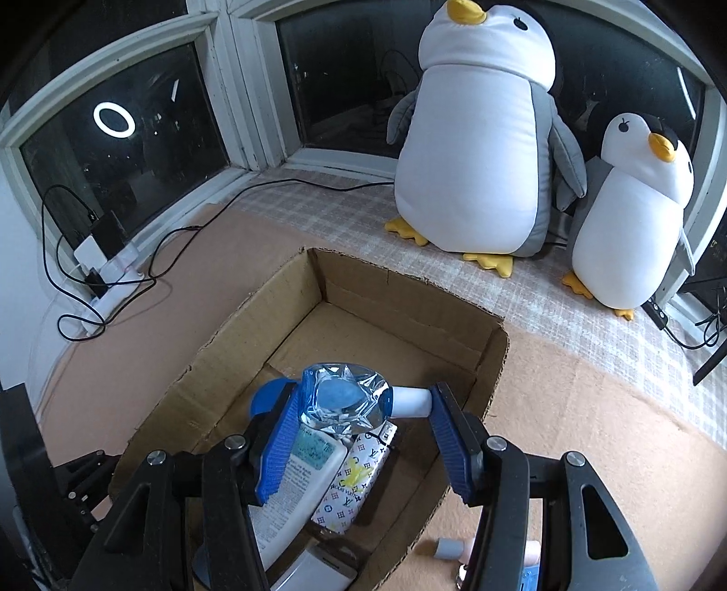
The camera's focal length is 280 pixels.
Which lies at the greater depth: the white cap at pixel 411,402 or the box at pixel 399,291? box
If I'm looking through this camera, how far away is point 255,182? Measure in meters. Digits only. 0.465
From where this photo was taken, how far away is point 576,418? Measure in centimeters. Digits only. 17.1
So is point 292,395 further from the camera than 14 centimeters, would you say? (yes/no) No.
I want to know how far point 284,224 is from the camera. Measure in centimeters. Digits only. 35.4
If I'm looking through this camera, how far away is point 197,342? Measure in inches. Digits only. 10.0
